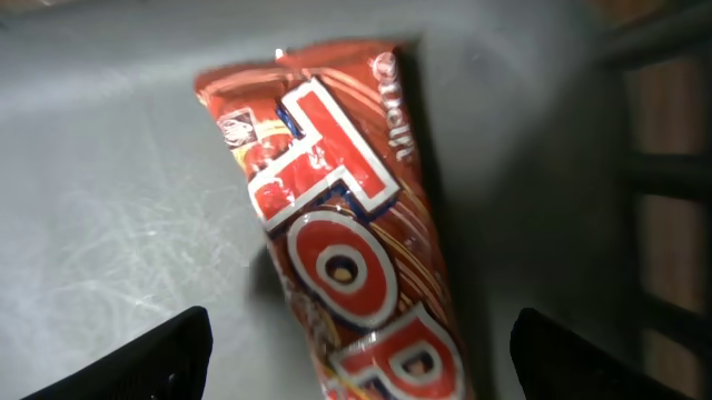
Query: Taking depth into account, what's the distance between the spot at (364,372) and the spot at (208,45)?
A: 3 in
B: 4 in
Result: B
Query: Tell me how far into the scene the spot at (160,31) sits, measured from the camera.
A: 4 in
B: 6 in
C: 11 in
D: 8 in
Result: A
Query: Give me the depth of the spot at (41,353).
A: 3 in
B: 4 in
C: 2 in
D: 6 in
Result: B
Query: What's the range from the camera to the spot at (208,45)?
A: 6 in
B: 4 in
C: 2 in
D: 1 in
Result: B
Query: Not the pixel distance, the real one: how far is the spot at (258,58) from the spot at (41,353)?
A: 9 in
B: 5 in
Result: B
Query: Looking at this photo, what's the depth of the spot at (258,58)?
A: 4 in
B: 6 in
C: 2 in
Result: A
Query: i need the depth for the spot at (364,372)
A: 2 in
B: 4 in
Result: B
